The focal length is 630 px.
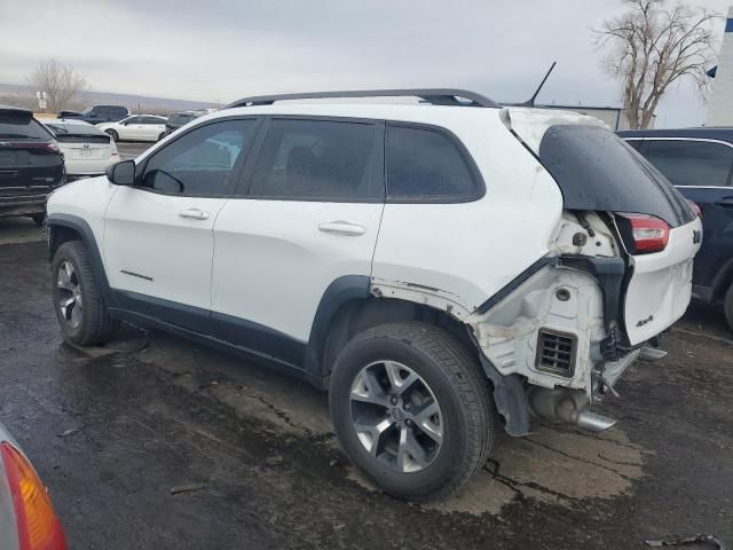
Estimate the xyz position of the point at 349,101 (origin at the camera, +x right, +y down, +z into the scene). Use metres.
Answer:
(-0.09, -0.96, 3.46)

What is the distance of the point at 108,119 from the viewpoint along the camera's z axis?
3509 cm

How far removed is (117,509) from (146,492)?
168 mm

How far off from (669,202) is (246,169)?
2279mm

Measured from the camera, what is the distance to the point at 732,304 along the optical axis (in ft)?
18.1

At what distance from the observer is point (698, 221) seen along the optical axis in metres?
3.46

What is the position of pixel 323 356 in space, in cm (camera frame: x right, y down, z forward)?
(-23, 43, 332)

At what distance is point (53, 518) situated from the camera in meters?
1.83

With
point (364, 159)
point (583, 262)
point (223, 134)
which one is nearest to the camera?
point (583, 262)

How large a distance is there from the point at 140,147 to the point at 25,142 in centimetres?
2148

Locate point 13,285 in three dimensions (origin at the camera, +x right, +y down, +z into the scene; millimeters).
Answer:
(-3631, 112, 6438)

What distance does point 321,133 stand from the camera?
135 inches

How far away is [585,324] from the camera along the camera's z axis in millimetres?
2602

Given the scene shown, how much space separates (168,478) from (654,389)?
330 cm

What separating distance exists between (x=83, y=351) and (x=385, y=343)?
2873 mm

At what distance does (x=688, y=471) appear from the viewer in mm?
3336

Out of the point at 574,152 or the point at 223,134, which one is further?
the point at 223,134

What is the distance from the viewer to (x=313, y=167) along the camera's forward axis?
3.39 meters

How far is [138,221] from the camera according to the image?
411cm

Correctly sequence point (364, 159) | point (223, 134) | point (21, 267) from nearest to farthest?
1. point (364, 159)
2. point (223, 134)
3. point (21, 267)

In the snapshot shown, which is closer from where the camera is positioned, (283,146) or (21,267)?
(283,146)

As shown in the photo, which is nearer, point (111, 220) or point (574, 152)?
point (574, 152)

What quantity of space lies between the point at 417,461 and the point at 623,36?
4044 cm
